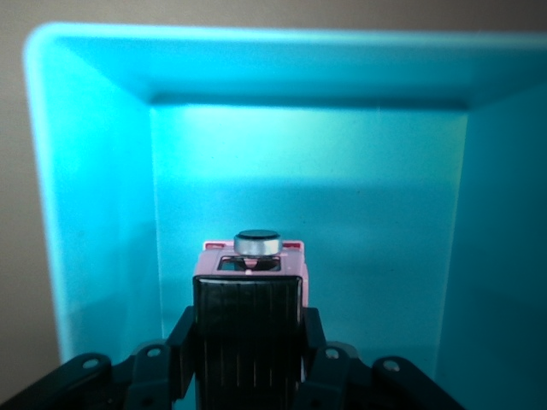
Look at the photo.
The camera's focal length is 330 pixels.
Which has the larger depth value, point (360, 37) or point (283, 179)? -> It's point (283, 179).
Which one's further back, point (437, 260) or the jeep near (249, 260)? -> Point (437, 260), I'd say.
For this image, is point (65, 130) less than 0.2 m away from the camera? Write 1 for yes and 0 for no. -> 1
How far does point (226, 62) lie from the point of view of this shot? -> It's about 0.149 m away.
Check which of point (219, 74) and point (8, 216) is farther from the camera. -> It would be point (8, 216).
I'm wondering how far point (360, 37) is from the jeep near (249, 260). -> It comes to 0.099 m.
